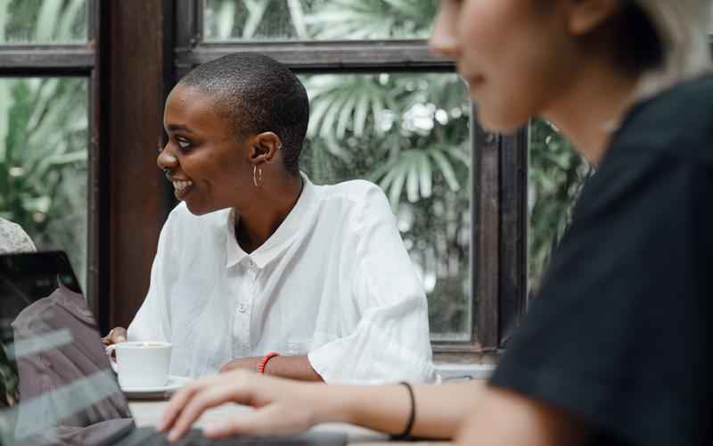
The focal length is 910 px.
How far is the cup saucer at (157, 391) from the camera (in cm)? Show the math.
Edges: (124, 394), (190, 379)
Actual size ≈ 8.6 cm
Size in pixels = sqrt((190 - 124)^2 + (394 - 379)^2) = 68 px
Depth = focal length * actual size / size in pixels = 910 * 8.6 / 68 = 115.1 cm
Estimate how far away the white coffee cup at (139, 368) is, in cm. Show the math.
Edges: (106, 349), (171, 349)
Actual size ≈ 8.8 cm
Size in pixels = 171 - 106 = 65 px
Depth = focal length * actual size / size in pixels = 910 * 8.8 / 65 = 123.2 cm
